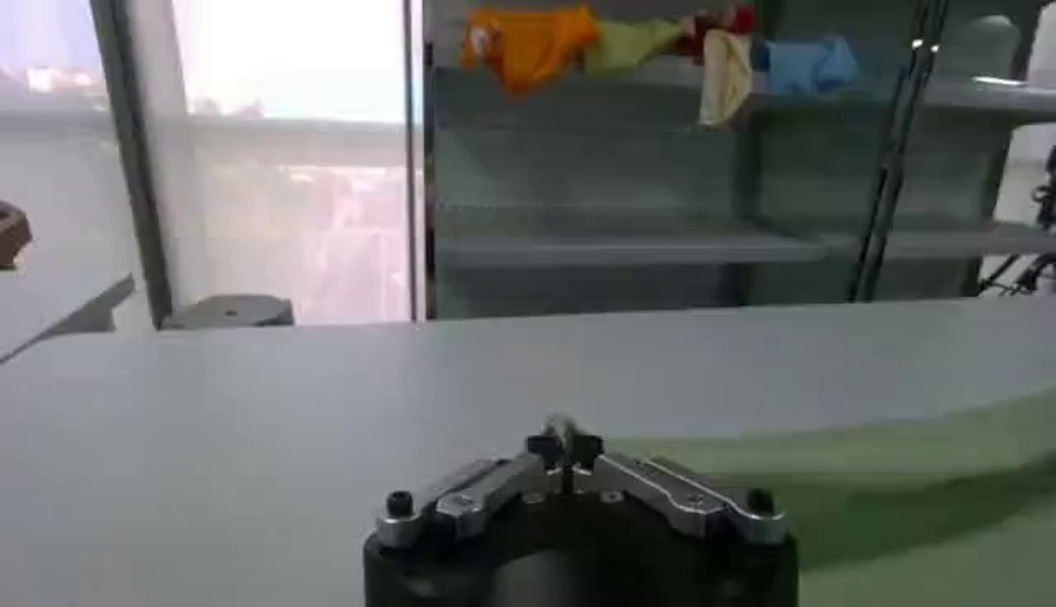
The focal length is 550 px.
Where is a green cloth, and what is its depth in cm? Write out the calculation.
Pixel: (629, 43)
Edge pixels: (588, 47), (667, 47)
Apparent size = 667 − 588 = 79 px
Real size ≈ 14.4 cm
Depth = focal length × real size / apparent size = 550 × 14.4 / 79 = 100.3 cm
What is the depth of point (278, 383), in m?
0.399
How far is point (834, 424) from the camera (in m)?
0.381
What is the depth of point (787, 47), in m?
1.097
